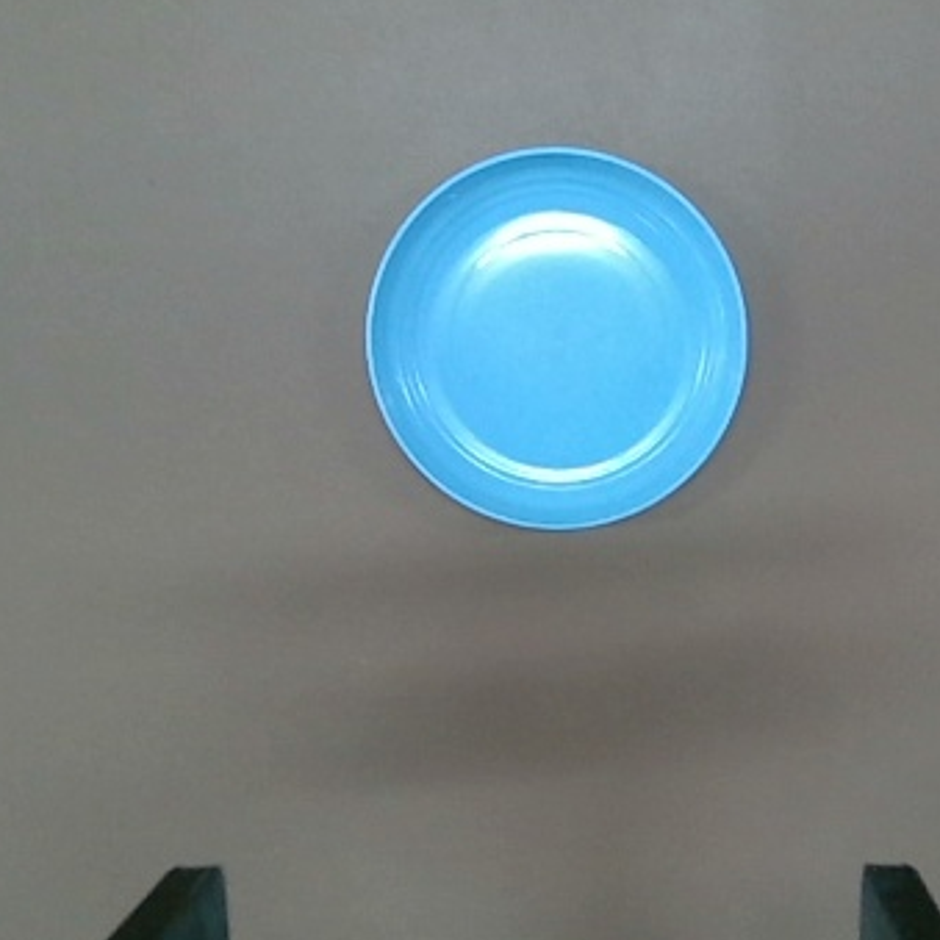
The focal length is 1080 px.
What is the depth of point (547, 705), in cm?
61.8
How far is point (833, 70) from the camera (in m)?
0.563
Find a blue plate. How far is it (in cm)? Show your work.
Pixel: (555, 317)
Edge pixels: (367, 339), (744, 339)
Size in the image = 744 - 367 = 377 px
Real size ≈ 19.6 cm
Depth = focal length * real size / size in the image = 1080 * 19.6 / 377 = 56.1 cm
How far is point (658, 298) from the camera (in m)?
0.572
